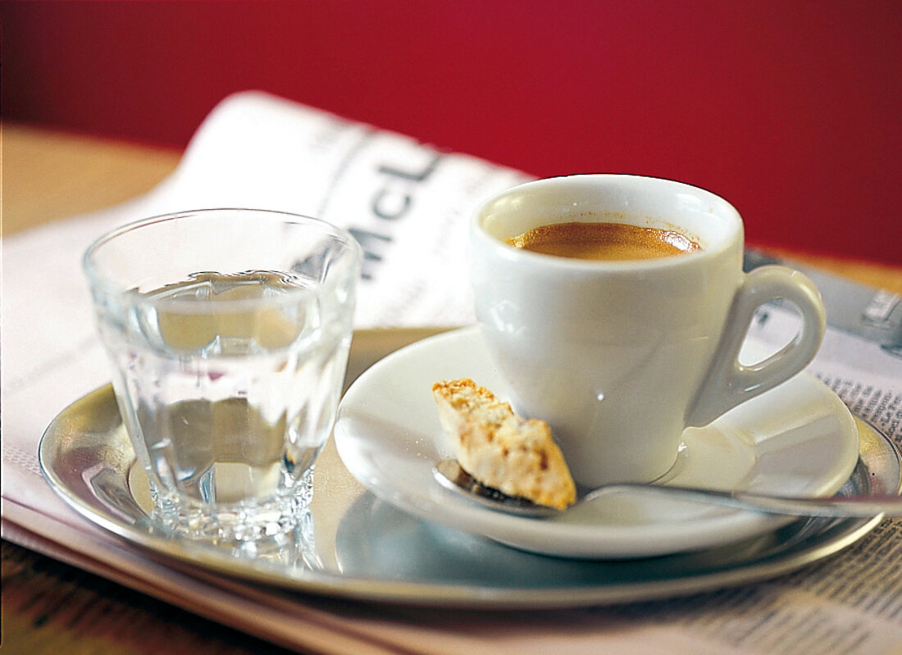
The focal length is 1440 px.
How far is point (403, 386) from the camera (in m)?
0.395
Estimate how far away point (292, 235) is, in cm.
38.0
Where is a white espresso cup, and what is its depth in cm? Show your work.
Pixel: (627, 321)
Edge pixels: (470, 267), (792, 375)
Apparent size = √((792 - 470)² + (375 - 267)²) = 340 px
Physical size ≈ 8.4 cm
Depth = focal length · physical size / apparent size = 1440 · 8.4 / 340 = 35.6 cm
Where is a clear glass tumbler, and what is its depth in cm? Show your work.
Pixel: (227, 361)
Edge pixels: (219, 209), (235, 545)
Apparent size = √((235 - 219)² + (545 - 209)²) = 336 px
Physical size ≈ 8.0 cm
Depth = focal length · physical size / apparent size = 1440 · 8.0 / 336 = 34.3 cm
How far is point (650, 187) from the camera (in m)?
0.389
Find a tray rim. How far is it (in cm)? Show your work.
Pixel: (430, 593)
Edge pixels: (52, 486), (859, 537)
Apparent size = √((859 - 52)² + (537 - 486)²) = 809 px
Physical size ≈ 17.8 cm
Depth = focal length · physical size / apparent size = 1440 · 17.8 / 809 = 31.7 cm
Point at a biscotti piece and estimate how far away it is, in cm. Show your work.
Pixel: (503, 446)
Edge pixels: (432, 386), (571, 503)
Apparent size = √((571 - 432)² + (503 - 386)²) = 182 px
Physical size ≈ 4.3 cm
Depth = focal length · physical size / apparent size = 1440 · 4.3 / 182 = 34.0 cm
